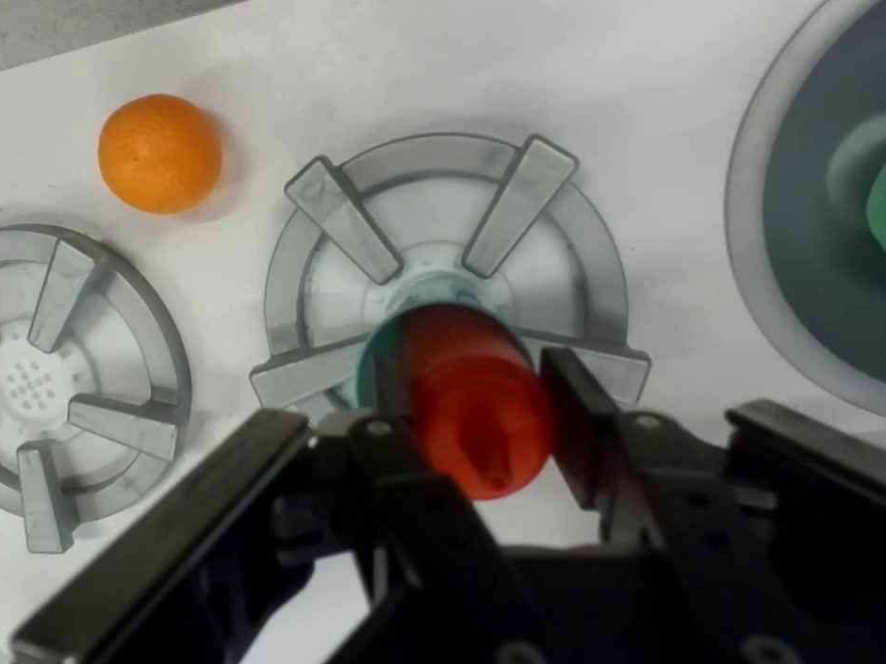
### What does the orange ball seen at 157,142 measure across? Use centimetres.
4.1 centimetres

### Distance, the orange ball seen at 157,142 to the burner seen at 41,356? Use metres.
0.110 metres

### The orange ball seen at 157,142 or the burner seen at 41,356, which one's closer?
The orange ball

